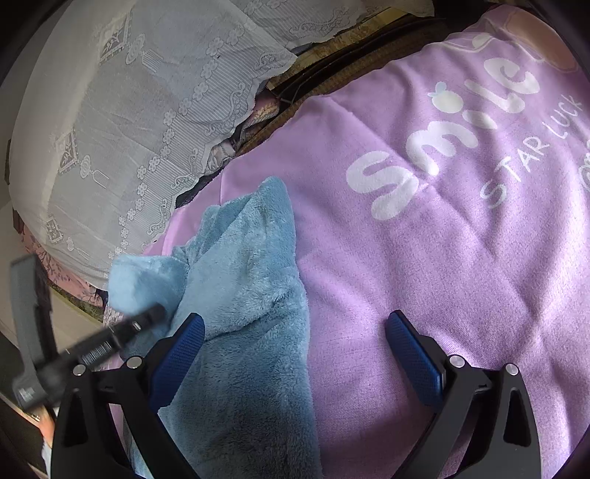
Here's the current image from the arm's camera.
Input: What distance is there between the purple sheet seen at [406, 258] and pixel [231, 134]?
A: 0.13 m
B: 0.27 m
C: 0.06 m
D: 0.55 m
Output: D: 0.55 m
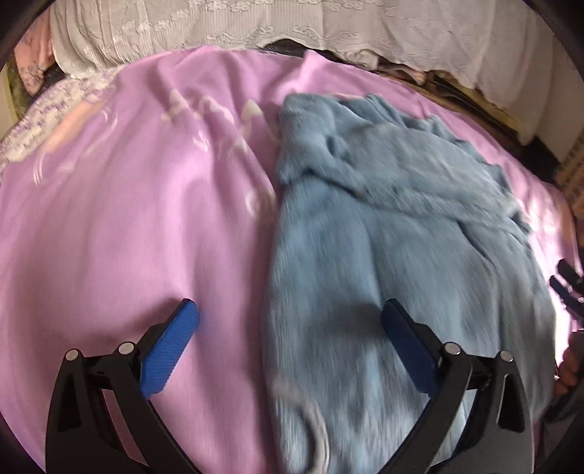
Input: What distance is there between the fluffy blue garment seen at [402, 236] and the purple blanket seen at [128, 218]?
A: 0.31 m
B: 0.19 m
Output: B: 0.19 m
